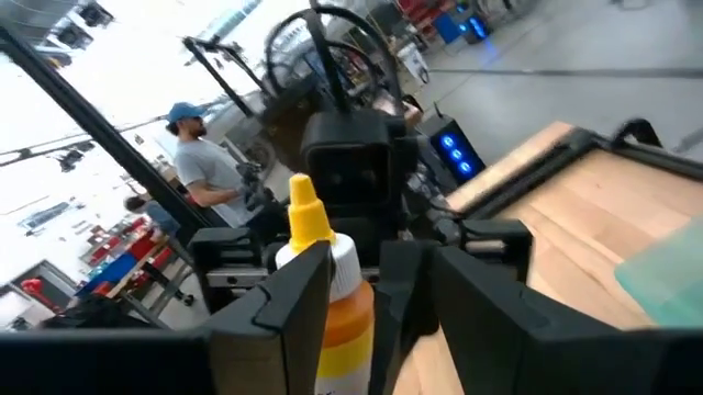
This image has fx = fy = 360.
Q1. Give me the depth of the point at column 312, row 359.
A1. The point at column 312, row 359 sits about 8.6 centimeters away.

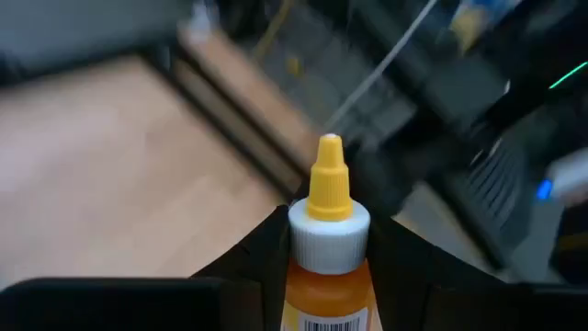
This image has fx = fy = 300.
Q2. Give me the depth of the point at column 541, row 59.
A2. The point at column 541, row 59 sits about 31.0 centimeters away.

